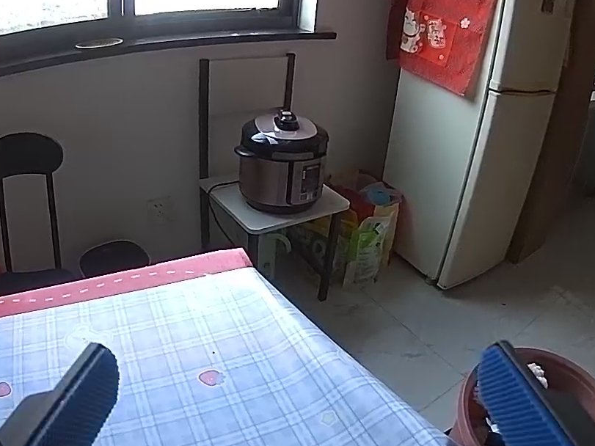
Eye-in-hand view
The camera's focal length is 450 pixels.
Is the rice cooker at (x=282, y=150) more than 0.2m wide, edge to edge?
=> Yes
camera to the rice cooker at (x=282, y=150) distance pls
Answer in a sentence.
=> The rice cooker at (x=282, y=150) has a depth from the camera of 1.30m.
